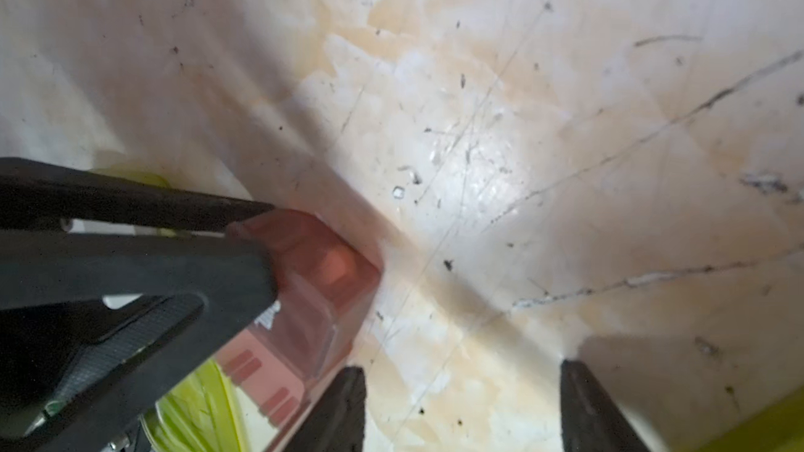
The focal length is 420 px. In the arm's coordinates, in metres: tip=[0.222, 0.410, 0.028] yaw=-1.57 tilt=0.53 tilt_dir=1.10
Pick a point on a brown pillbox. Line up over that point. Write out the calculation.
Brown pillbox: at (323, 287)
Going straight down, the gripper lands at: (490, 354)
Gap right in the picture: about -0.039 m
Gap up in the picture: about 0.018 m
Picture right, in the arm's axes = (cos(yaw), sin(yaw)) = (cos(-1.57), sin(-1.57)) = (0.001, -1.000)
Picture up, in the arm's axes = (-sin(yaw), cos(yaw)) = (1.000, 0.001)
Move = gap right * picture right + gap up * picture up = -0.039 * (0.001, -1.000) + 0.018 * (1.000, 0.001) = (0.018, 0.039) m
Goal = tip + move = (0.222, 0.410) + (0.018, 0.039) = (0.240, 0.449) m
Distance to move = sqrt(0.018^2 + 0.039^2) = 0.043 m
Lined up to begin with (within 0.02 m)? 0.043 >= 0.02, so no
